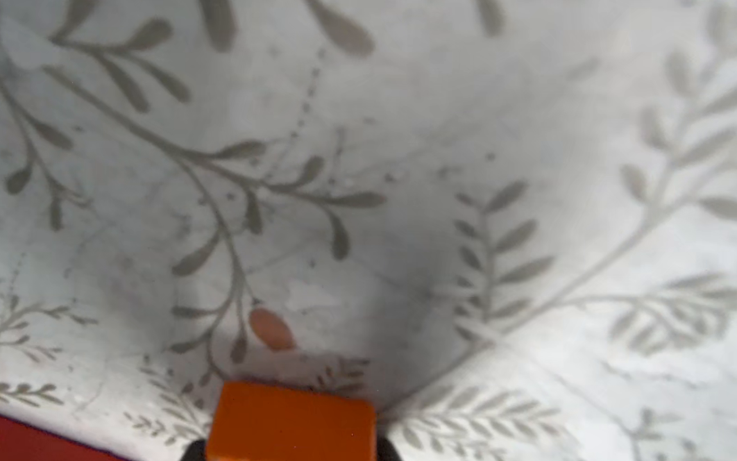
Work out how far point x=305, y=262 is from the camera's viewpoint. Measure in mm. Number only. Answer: 72
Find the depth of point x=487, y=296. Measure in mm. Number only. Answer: 73
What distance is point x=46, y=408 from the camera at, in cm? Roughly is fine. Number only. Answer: 11
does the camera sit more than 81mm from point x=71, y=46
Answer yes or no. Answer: no
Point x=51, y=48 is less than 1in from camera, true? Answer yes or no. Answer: no
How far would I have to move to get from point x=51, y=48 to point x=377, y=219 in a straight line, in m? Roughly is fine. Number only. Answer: 0.05
